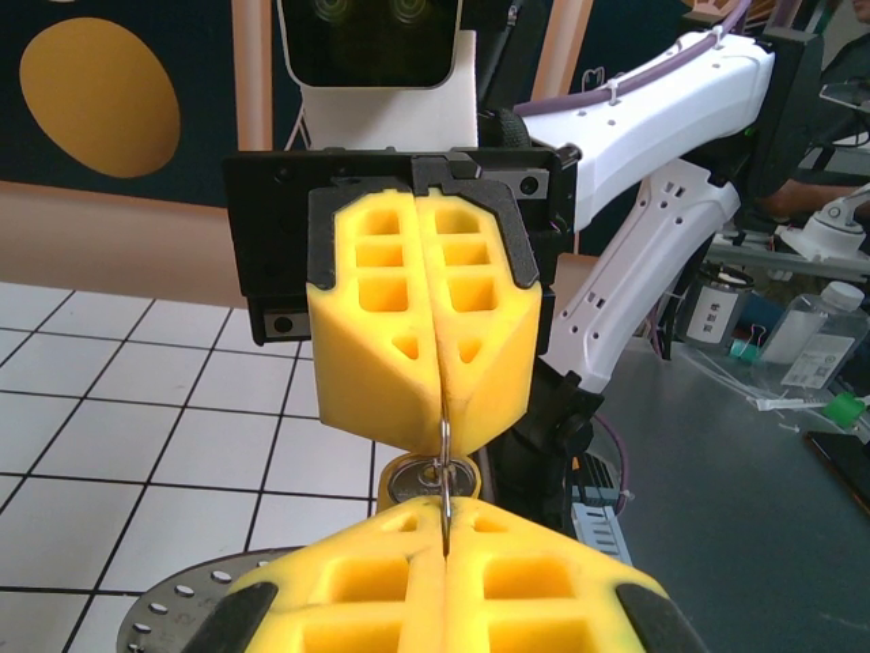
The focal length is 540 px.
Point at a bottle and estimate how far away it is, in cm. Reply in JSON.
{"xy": [823, 327], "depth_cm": 69.2}
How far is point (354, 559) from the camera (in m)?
0.071
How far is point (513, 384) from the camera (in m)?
0.113
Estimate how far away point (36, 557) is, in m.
0.410
